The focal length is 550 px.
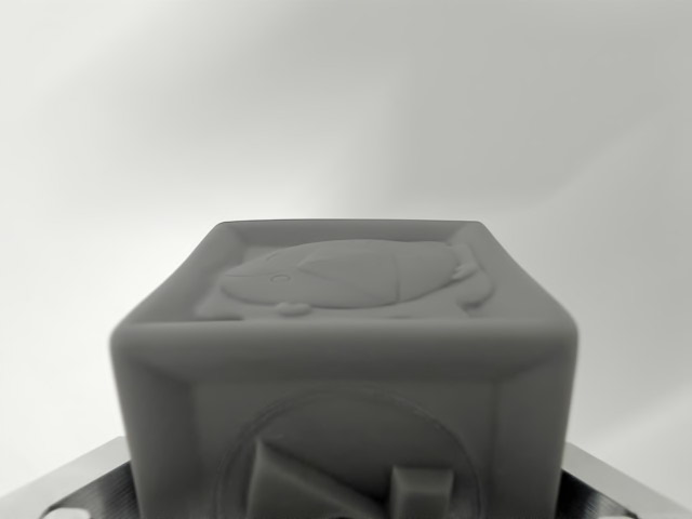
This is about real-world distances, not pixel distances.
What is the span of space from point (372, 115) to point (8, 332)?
16.0cm

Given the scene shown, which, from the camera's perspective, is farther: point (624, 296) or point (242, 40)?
point (624, 296)

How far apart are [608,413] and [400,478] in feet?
0.57

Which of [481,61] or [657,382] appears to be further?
[657,382]

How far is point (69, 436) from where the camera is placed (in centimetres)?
22.4

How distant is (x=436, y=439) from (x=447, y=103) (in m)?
0.14

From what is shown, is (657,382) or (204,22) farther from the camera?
(657,382)

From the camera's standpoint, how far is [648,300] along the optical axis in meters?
0.20

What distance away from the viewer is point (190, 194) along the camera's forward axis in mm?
195

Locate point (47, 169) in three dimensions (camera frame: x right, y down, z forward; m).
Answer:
(-0.107, -0.032, 0.193)

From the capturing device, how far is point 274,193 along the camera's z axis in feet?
0.64

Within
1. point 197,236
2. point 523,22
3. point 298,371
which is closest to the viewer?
point 298,371

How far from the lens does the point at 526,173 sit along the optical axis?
0.19 metres

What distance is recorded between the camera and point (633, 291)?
0.20 m

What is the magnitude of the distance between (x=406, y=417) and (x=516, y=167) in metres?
0.14

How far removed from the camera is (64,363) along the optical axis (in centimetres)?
21.4

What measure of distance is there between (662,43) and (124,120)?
18.0cm

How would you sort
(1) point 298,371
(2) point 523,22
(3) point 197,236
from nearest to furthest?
(1) point 298,371
(2) point 523,22
(3) point 197,236

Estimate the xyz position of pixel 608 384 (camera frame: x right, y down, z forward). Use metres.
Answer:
(0.098, 0.048, 0.214)

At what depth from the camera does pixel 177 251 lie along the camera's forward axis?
0.20m

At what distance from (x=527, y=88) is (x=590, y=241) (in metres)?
0.06

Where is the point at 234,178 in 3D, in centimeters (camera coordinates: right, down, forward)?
(-4.2, -2.9, 19.3)

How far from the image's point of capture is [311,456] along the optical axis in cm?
7.4
